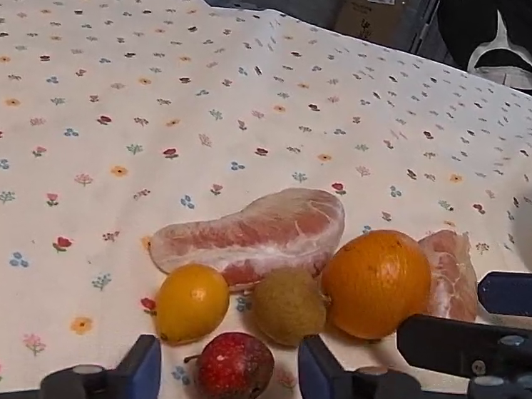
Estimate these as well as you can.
required jaw opening for the small yellow fruit at pixel (192, 303) (cm): 2.5
farther from camera (the small red fruit at pixel (235, 364) vs the orange at pixel (378, 280)): orange
the small yellow fruit at pixel (192, 303) z-depth (cm): 17.6
